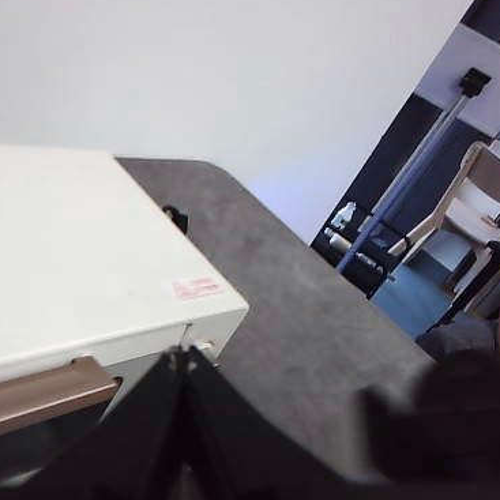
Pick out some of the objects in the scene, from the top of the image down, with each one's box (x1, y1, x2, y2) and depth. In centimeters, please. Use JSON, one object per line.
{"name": "small black object", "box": [459, 67, 492, 98], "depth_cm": 166.8}
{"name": "small black object", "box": [162, 204, 189, 234], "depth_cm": 89.5}

